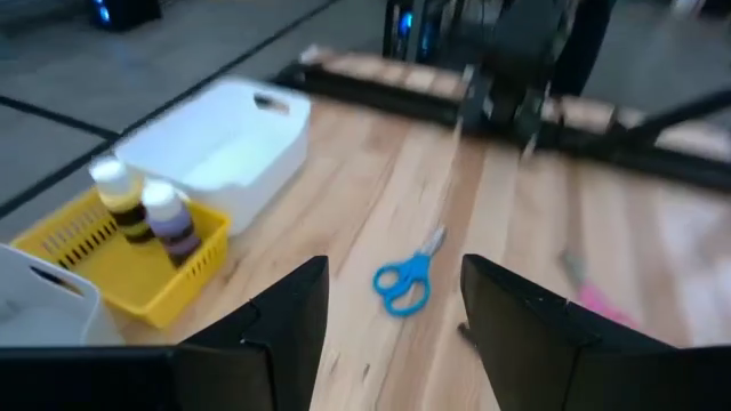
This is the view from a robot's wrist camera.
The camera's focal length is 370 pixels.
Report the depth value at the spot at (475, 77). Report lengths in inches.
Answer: 24.1 in.
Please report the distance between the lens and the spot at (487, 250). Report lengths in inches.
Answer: 16.1 in.
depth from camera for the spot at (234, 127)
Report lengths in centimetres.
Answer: 52.9 cm.
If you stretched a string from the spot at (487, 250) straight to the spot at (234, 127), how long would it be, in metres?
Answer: 0.381 m.
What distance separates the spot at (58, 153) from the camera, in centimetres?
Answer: 183.8 cm.
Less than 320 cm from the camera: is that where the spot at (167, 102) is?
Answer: Yes.
